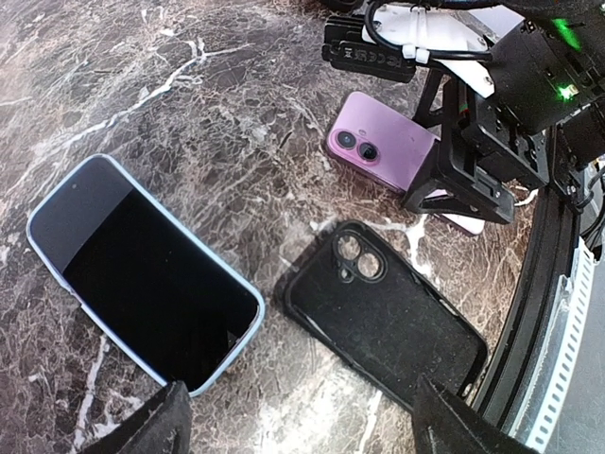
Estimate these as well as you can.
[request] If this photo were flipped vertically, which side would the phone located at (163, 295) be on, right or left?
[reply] left
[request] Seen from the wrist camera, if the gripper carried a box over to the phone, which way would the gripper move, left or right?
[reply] left
